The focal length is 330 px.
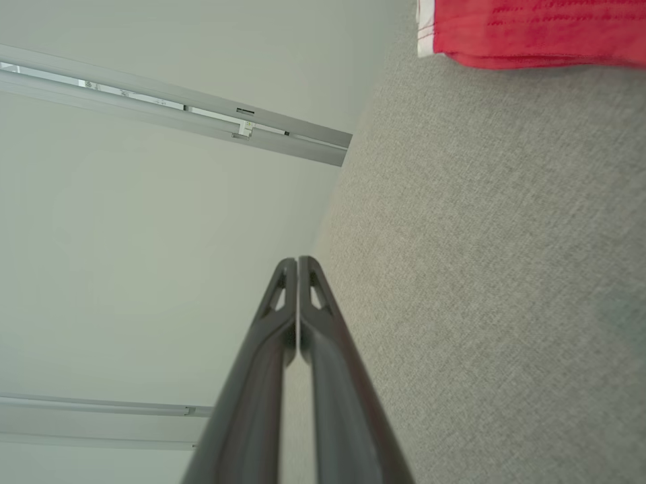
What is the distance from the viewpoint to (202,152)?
2.204 ft

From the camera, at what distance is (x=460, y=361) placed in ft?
0.607

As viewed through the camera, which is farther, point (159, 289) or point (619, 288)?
point (159, 289)

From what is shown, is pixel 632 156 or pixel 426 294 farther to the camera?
pixel 426 294

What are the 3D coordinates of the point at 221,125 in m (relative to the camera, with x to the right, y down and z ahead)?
(-0.204, -0.236, 0.649)

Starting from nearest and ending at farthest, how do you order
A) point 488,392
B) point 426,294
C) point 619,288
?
point 619,288 < point 488,392 < point 426,294

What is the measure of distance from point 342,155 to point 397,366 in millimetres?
571

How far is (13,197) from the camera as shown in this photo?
63.9cm

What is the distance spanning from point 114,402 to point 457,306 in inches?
50.90

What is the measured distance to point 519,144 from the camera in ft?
0.571

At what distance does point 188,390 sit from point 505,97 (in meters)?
1.226

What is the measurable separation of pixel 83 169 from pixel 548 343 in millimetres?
796

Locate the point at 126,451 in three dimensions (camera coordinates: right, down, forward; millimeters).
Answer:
(-635, 683, 1000)

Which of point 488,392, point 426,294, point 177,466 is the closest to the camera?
point 488,392

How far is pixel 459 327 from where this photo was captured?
0.189 m

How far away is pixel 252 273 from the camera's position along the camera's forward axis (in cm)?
86.8

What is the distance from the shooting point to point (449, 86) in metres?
0.233

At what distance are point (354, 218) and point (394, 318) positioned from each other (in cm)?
12.6

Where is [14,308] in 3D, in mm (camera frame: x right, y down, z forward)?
(-829, 182, 793)

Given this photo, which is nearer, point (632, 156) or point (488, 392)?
point (632, 156)

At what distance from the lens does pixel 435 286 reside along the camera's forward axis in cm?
21.1

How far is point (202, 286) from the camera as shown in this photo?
2.834 feet

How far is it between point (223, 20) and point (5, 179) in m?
0.557
